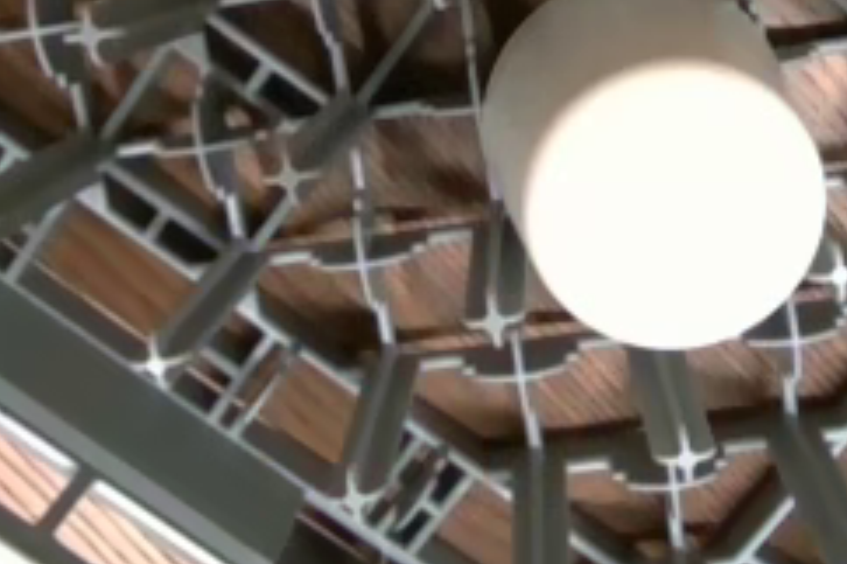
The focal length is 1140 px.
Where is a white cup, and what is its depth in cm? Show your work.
Pixel: (649, 152)
Endpoints: (517, 222), (786, 104)
Span in pixels = sqrt((786 - 517)^2 + (222 - 104)^2) = 294 px
True span ≈ 5.5 cm
Distance = focal length * true span / span in pixels = 1140 * 5.5 / 294 = 21.3 cm
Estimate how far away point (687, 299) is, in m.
0.21
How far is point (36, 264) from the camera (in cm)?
33.8
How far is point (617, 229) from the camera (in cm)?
21.3
